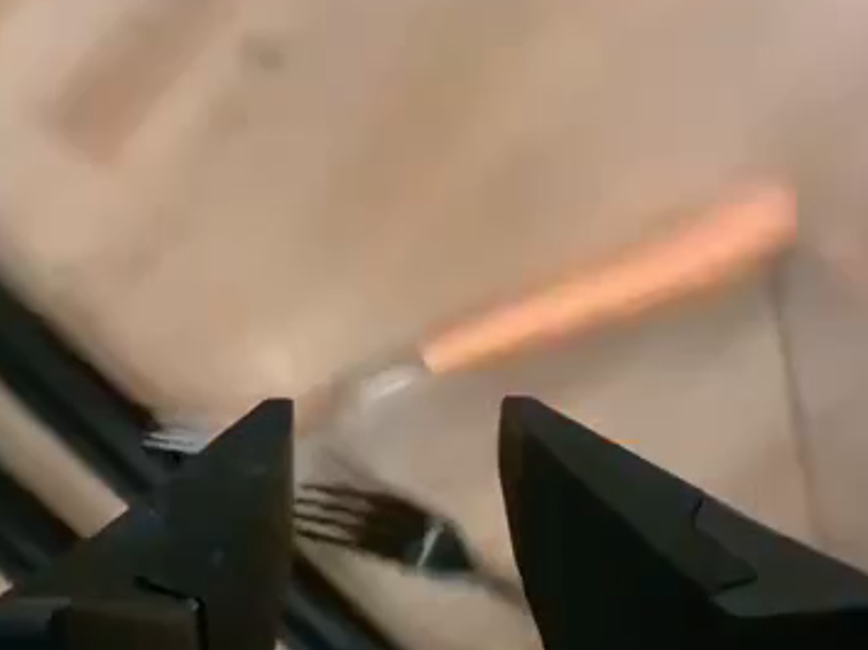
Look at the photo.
Q: Tell me the along-axis distance from the gripper's tips to the black fork seen at 364,518.
A: 12.6 cm
